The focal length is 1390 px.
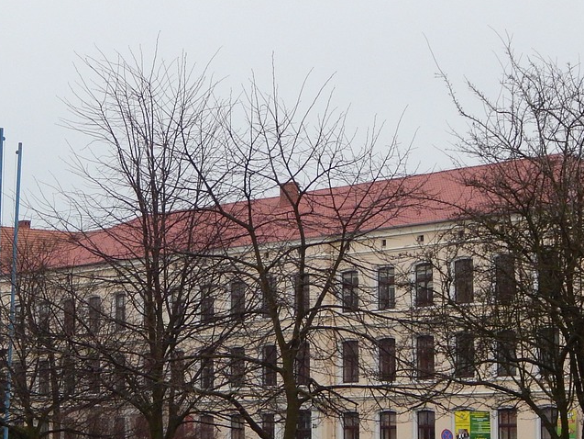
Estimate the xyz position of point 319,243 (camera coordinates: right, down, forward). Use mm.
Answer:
(316, 282, 16051)

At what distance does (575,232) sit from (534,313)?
1359mm

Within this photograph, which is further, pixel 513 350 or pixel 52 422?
pixel 52 422

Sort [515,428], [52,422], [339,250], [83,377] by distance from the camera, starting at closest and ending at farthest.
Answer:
[339,250]
[83,377]
[52,422]
[515,428]

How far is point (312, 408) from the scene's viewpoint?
61.2 feet

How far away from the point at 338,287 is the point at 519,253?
14.8ft

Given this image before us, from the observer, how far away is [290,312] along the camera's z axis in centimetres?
1667

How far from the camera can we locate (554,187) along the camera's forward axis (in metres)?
18.7

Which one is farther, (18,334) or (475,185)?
(18,334)

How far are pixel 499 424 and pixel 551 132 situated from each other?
141ft

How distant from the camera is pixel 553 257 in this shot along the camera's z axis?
18.3 metres

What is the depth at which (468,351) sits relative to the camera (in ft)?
65.3

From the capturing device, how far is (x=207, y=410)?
19180 mm

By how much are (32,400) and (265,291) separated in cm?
1498

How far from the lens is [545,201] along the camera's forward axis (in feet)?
64.1

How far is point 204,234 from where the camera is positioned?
59.9 feet

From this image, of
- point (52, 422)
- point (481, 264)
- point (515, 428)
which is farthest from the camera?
point (515, 428)

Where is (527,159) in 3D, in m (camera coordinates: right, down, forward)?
(3.34, -0.85, 19.91)

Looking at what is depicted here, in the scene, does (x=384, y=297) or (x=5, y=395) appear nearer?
(x=384, y=297)

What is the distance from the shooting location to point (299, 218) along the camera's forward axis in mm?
14388

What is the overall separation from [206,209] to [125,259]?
9.35 feet

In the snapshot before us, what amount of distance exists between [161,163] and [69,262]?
597 inches

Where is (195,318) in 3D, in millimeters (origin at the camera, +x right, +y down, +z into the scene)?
(-1270, 1300, 18211)
